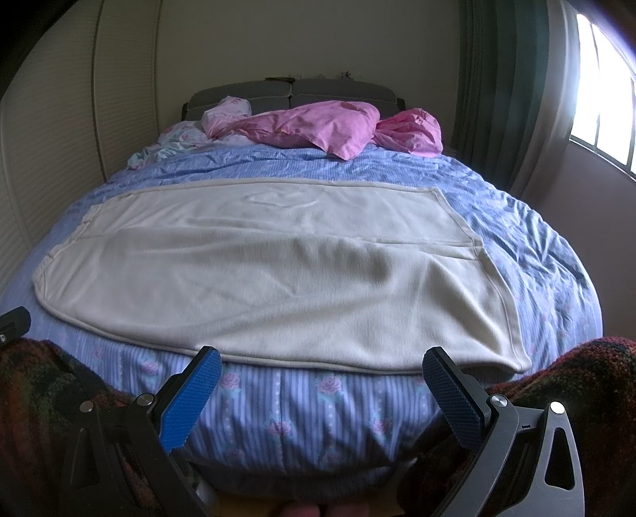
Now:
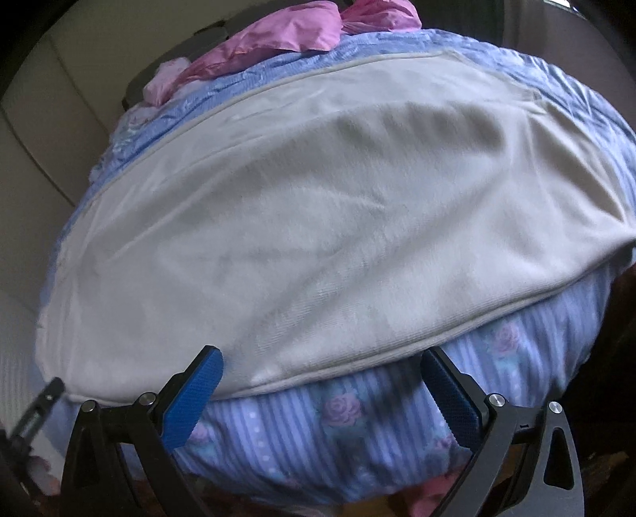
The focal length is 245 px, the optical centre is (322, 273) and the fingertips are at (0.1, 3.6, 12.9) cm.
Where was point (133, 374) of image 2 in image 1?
[127, 322]
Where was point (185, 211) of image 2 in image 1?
[197, 252]
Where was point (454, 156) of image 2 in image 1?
[349, 280]
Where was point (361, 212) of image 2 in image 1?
[282, 294]
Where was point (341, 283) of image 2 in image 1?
[251, 319]
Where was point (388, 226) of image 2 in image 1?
[283, 304]
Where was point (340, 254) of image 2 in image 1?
[258, 308]
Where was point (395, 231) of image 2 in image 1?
[285, 308]
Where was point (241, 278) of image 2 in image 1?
[212, 302]
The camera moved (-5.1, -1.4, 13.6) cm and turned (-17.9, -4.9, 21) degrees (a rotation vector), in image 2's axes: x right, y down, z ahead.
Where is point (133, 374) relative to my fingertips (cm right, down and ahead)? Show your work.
In image 1: (127, 322)
Lens distortion: too large to triangulate
Estimated depth ≈ 13.6 cm
Right of the camera ≈ -14.7 cm
Down from the camera ≈ 7.9 cm
Offset = (right, down, depth) - fingertips = (-14.7, 7.9, 13.6) - (0.1, 3.6, 12.9) = (-14.8, 4.3, 0.7) cm
Between the fingers? no
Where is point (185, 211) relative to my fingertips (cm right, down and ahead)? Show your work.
In image 1: (197, 252)
Lens distortion: large, but it has little effect on this depth
Without the rotation = (197, 252) rotated by (17.9, 4.9, -21) degrees = (204, 219)
Disparity in x = 204 - 185 = 19 px
Pixels from centre = 204 - 322 = -118 px
Depth = (focal length · move right - pixels from centre · move ahead) / disparity = (245 · (-5.1) - (-118) · 13.6) / 19 = (-1249.5 - (-1604.8)) / 19 = 355.3 / 19 = 18.7 cm
Right of the camera ≈ -12.1 cm
Down from the camera ≈ -5.4 cm
Offset = (right, down, depth) - fingertips = (-12.1, -5.4, 18.7) - (0.1, 3.6, 12.9) = (-12.2, -9.0, 5.8) cm
Between the fingers? no
